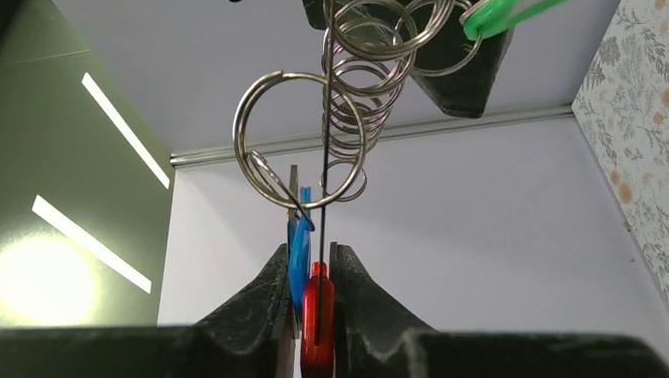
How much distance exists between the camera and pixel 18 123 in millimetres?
1398

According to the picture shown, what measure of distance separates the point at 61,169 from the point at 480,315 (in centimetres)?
121.1

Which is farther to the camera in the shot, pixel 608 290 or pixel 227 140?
pixel 227 140

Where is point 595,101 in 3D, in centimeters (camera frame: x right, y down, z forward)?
(51.6, -17.2, 86.3)

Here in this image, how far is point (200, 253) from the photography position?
3.056ft

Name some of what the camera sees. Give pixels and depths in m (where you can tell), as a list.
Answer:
- red tag (317, 327)
- blue-headed key (300, 247): 0.108 m

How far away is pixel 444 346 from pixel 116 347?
2.5cm

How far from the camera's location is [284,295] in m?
0.100

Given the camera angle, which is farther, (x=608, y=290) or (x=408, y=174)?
(x=408, y=174)

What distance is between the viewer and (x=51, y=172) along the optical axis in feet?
4.122

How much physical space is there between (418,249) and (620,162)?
0.403 m

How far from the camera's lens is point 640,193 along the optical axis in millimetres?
751

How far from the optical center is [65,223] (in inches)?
45.17

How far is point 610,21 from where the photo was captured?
796 mm

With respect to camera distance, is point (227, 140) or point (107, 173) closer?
point (227, 140)

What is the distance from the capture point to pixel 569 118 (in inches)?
38.48

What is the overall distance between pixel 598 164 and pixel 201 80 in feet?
2.713

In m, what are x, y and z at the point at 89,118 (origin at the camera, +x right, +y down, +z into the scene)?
(-0.782, -0.223, 1.358)
